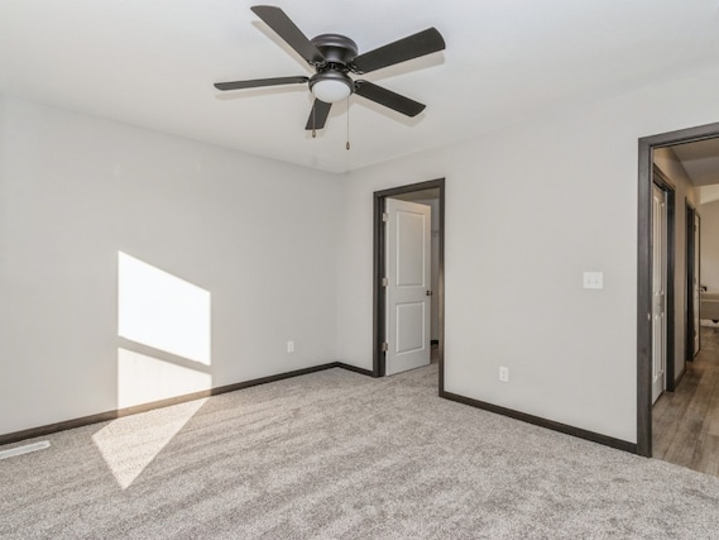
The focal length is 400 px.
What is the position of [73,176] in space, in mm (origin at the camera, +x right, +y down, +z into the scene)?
(-2145, -702, 2970)

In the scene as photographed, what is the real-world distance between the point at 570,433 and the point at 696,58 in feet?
8.09

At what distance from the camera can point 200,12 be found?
1.84 metres

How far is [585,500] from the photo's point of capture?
6.89 ft

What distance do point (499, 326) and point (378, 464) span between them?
1.56m

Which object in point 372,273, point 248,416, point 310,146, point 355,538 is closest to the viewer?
point 355,538

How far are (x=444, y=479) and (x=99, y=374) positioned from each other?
8.74 ft

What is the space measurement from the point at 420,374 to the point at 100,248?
3339mm

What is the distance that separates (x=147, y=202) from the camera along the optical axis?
131 inches

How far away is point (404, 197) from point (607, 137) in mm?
2841

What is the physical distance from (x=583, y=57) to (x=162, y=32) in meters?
2.25

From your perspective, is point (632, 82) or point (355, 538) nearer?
point (355, 538)

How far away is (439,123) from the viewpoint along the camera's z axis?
3231 millimetres

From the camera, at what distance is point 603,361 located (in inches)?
110

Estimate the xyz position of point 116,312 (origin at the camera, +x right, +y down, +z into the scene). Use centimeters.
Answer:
(-194, 34, 317)

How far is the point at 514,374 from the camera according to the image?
3.26 m

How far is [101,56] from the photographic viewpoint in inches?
87.0

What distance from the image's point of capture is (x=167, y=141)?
3.45m

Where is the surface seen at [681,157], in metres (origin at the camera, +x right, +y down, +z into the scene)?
(3.15, -1.10, 3.97)

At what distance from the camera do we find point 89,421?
303cm

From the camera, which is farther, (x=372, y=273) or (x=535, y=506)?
(x=372, y=273)

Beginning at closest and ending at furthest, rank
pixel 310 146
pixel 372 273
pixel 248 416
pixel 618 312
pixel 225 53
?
1. pixel 225 53
2. pixel 618 312
3. pixel 248 416
4. pixel 310 146
5. pixel 372 273

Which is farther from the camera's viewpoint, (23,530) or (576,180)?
(576,180)
